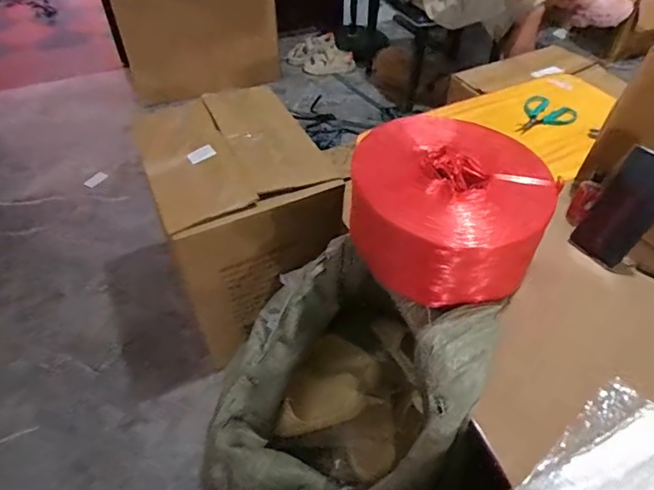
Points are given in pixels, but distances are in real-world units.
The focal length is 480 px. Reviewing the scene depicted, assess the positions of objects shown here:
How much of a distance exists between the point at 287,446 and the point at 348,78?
209.6cm

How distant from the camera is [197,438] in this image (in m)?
1.205

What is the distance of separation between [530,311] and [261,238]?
613mm

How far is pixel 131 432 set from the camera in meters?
1.277

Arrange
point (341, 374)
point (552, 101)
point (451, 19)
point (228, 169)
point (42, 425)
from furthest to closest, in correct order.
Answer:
point (451, 19) > point (42, 425) > point (228, 169) > point (552, 101) > point (341, 374)

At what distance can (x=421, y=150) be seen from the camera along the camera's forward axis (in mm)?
689

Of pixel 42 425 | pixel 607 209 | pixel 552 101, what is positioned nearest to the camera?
pixel 607 209

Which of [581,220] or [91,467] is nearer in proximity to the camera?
[581,220]

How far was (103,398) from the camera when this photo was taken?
1322mm

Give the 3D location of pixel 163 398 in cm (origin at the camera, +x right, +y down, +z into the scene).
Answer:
(-44.6, 41.9, 130.4)

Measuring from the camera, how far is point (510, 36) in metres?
2.091

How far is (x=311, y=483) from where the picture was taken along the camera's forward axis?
0.812 m

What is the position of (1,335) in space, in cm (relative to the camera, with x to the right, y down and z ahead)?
(-94.8, 26.4, 139.1)

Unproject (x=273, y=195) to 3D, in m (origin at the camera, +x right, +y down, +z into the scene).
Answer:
(-0.117, -0.110, 1.047)

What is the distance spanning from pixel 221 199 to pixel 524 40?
1693 millimetres

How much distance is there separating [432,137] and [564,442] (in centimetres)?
43.4

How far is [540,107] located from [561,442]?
745 mm

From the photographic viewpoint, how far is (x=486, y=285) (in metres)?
0.651

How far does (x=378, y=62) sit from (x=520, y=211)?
6.931 ft

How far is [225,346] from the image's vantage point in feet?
4.087

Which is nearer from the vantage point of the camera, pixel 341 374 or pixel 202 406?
pixel 341 374

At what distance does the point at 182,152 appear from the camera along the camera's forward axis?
1111 mm
